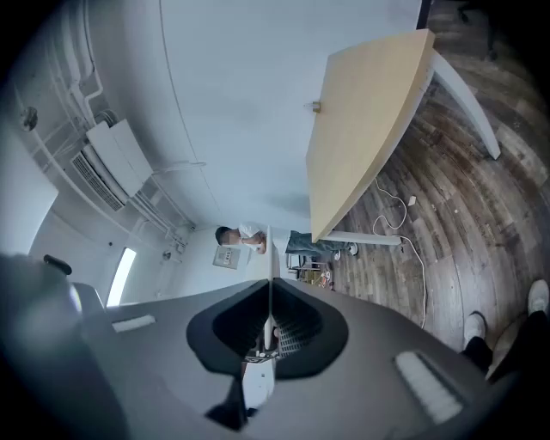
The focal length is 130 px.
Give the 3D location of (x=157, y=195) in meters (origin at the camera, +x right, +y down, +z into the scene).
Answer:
(-2.270, -0.421, 2.002)

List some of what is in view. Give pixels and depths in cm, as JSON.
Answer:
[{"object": "table", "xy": [369, 112], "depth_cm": 30.5}]

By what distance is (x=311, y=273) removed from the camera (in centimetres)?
251.6

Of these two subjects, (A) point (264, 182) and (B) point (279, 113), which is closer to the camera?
(B) point (279, 113)

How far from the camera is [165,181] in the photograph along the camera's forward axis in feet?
6.670

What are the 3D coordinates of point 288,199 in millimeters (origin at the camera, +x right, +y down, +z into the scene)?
(231, -282, 2082)

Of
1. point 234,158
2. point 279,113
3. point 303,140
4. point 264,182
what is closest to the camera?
point 279,113

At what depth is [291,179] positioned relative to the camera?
5.605 ft

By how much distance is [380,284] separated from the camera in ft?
2.958

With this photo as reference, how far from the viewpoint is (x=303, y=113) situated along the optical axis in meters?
0.982

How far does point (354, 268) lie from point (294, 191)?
132.7 centimetres

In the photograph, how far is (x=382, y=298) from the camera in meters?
0.819

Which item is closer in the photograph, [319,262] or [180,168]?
[180,168]

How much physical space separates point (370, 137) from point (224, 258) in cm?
329.7

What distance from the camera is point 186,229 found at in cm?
307.7

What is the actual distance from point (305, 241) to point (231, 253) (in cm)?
218.2

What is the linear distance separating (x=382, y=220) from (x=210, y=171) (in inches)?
88.45

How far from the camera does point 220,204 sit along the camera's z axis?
2.473 m
